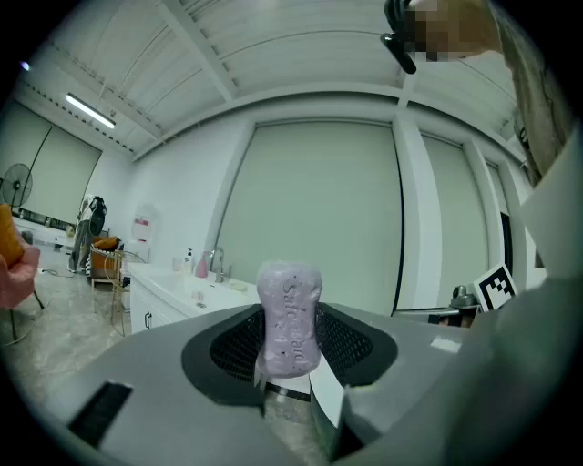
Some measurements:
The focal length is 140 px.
> From the camera's point of view, is the rounded lilac soap more than 18 centimetres away?
no
> What's the range from the camera to pixel (305, 146) (cm)?
124.4 centimetres
